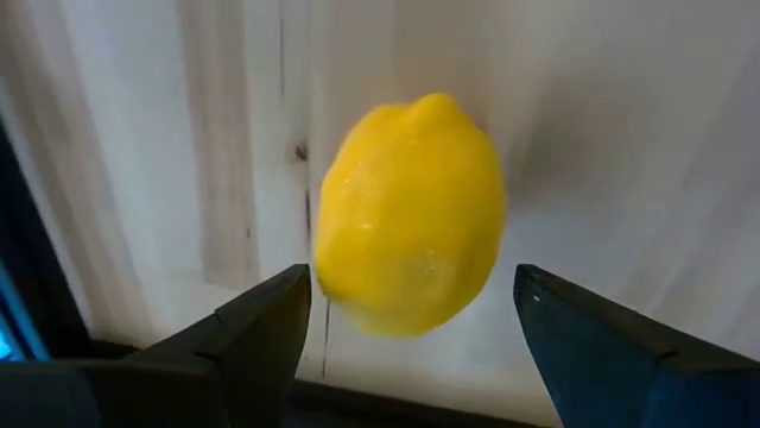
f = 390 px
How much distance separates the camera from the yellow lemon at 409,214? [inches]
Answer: About 3.4 in
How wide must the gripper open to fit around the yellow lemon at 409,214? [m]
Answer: About 0.046 m
